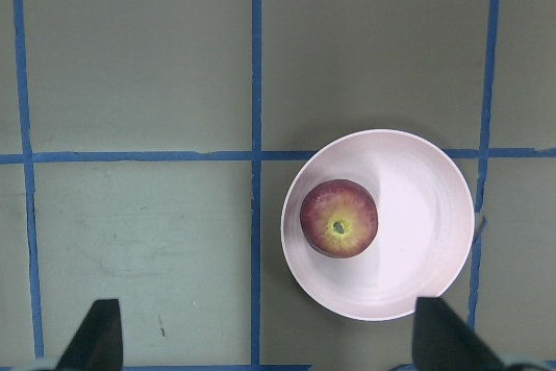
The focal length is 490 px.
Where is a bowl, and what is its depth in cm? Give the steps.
Position in the image: (418, 251)
Edge pixels: (293, 275), (461, 172)
Apparent size = √((461 − 293)² + (275 − 172)²) = 197 px
Real size ≈ 19.6 cm
Depth = focal length × real size / apparent size = 490 × 19.6 / 197 = 48.8 cm
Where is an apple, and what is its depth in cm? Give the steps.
Position in the image: (337, 214)
Edge pixels: (338, 179), (338, 257)
Apparent size = 257 − 179 = 78 px
Real size ≈ 7.3 cm
Depth = focal length × real size / apparent size = 490 × 7.3 / 78 = 45.9 cm
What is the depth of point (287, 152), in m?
0.506
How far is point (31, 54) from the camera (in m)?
0.488
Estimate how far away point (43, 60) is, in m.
0.490
